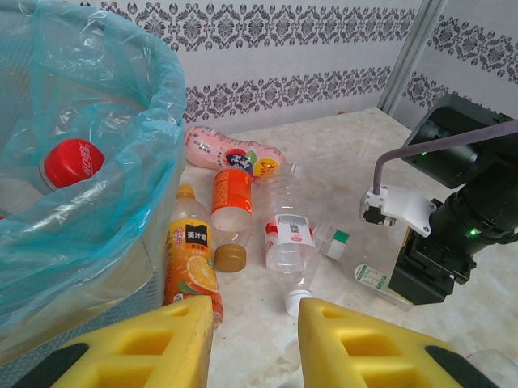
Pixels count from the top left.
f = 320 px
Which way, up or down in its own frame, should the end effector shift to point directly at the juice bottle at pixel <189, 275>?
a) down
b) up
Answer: a
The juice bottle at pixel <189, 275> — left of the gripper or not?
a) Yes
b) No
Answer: a
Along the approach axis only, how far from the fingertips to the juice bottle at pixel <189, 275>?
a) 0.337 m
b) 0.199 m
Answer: b
